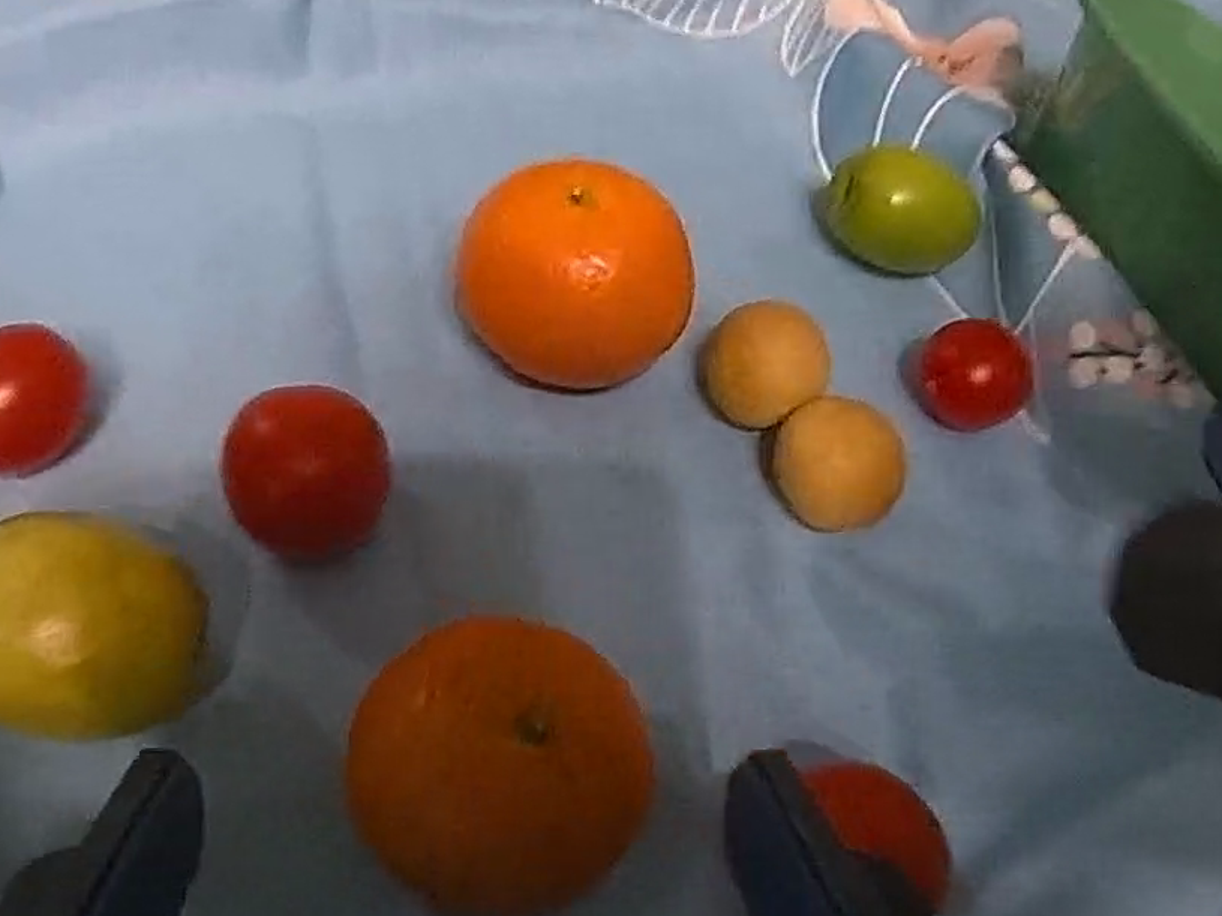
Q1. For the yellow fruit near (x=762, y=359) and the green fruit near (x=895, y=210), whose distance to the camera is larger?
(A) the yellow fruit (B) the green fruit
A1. B

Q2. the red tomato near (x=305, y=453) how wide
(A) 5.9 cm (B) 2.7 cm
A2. B

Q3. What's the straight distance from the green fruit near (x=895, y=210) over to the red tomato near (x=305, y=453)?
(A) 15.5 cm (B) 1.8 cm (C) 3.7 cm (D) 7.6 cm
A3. A

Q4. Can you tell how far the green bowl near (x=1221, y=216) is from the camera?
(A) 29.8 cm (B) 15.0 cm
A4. B

